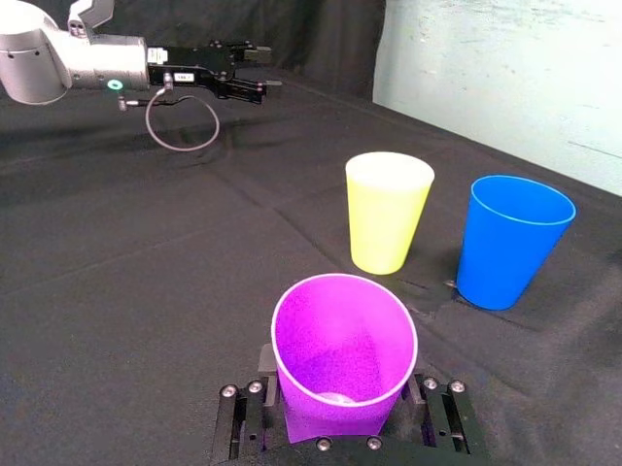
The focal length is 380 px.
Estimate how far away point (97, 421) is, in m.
0.204
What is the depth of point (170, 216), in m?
0.373
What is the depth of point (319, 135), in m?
0.561
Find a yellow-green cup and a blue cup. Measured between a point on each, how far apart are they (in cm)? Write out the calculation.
Yellow-green cup: at (376, 198), depth ≈ 26.1 cm
Blue cup: at (517, 201), depth ≈ 27.9 cm
Gap across the image ≈ 10.7 cm
Depth gap = 27.9 − 26.1 = 1.8 cm
Distance = √(gap across the image² + depth gap²) = √(10.7² + 1.8²) = 10.9 cm
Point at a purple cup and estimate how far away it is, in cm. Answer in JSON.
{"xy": [344, 335], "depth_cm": 18.7}
